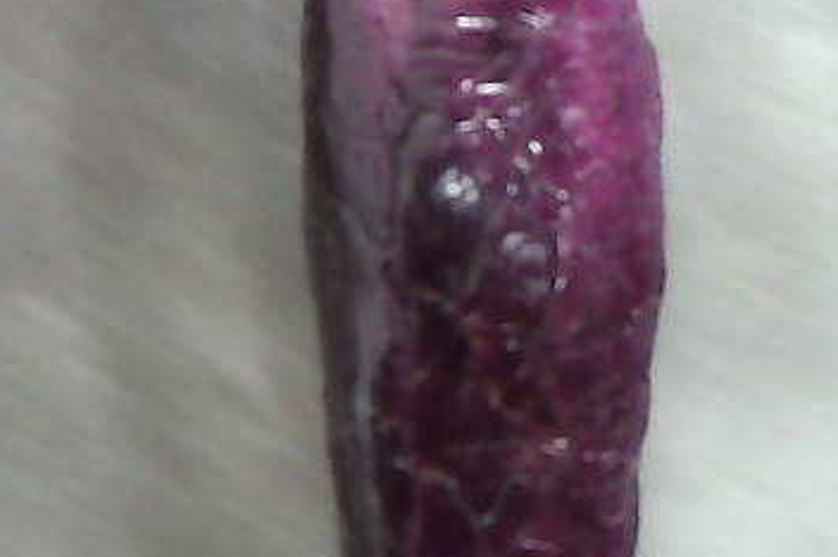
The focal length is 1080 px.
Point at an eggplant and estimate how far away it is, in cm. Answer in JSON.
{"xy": [482, 339], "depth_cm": 10.4}
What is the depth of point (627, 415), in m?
0.111
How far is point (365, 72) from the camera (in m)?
0.101
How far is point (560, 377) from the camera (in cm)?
10.6
